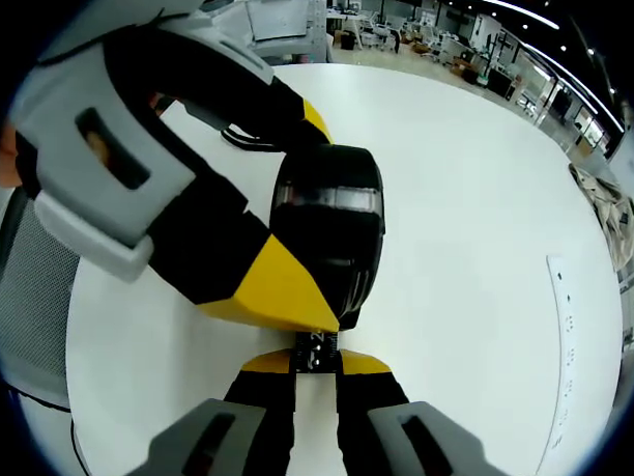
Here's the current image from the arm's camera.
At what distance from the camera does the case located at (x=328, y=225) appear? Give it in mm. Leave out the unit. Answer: 72
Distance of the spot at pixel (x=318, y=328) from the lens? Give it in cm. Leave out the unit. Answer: 6.6
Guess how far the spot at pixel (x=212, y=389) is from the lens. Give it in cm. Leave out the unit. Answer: 10.7
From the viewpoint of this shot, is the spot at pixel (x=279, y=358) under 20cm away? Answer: Yes.
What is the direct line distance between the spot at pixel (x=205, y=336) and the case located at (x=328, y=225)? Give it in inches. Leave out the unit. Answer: 4.7
